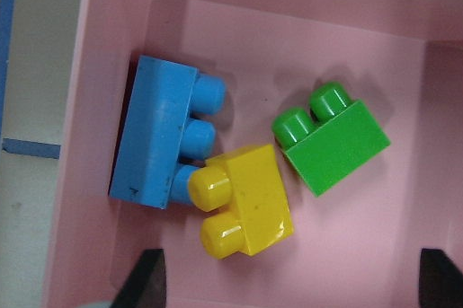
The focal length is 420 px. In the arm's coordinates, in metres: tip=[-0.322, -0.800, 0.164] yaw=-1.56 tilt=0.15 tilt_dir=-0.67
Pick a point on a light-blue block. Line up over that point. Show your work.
Light-blue block: at (162, 134)
Where the gripper would land: (268, 193)
Error right in the picture ≈ -0.069 m
Error up in the picture ≈ 0.041 m
Picture right, in the arm's axes = (cos(yaw), sin(yaw)) = (cos(-1.56), sin(-1.56)) = (0.011, -1.000)
Picture up, in the arm's axes = (-sin(yaw), cos(yaw)) = (1.000, 0.011)
Move = error right * picture right + error up * picture up = -0.069 * (0.011, -1.000) + 0.041 * (1.000, 0.011) = (0.040, 0.069) m
New position = tip + move = (-0.322, -0.800) + (0.040, 0.069) = (-0.282, -0.731) m
Distance to move = sqrt(0.040^2 + 0.069^2) = 0.080 m
Lined up before the move (within 0.02 m)? 0.080 >= 0.02, so no
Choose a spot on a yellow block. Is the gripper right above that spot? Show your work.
Yellow block: at (239, 181)
Where the gripper would land: (268, 193)
Error right in the picture ≈ -0.019 m
Error up in the picture ≈ 0.009 m
Picture right, in the arm's axes = (cos(yaw), sin(yaw)) = (cos(-1.56), sin(-1.56)) = (0.011, -1.000)
Picture up, in the arm's axes = (-sin(yaw), cos(yaw)) = (1.000, 0.011)
Move = error right * picture right + error up * picture up = -0.019 * (0.011, -1.000) + 0.009 * (1.000, 0.011) = (0.009, 0.019) m
New position = tip + move = (-0.322, -0.800) + (0.009, 0.019) = (-0.313, -0.781) m
Distance to move = sqrt(0.009^2 + 0.019^2) = 0.021 m
Lined up (within 0.02 m)? 0.021 >= 0.02, so no
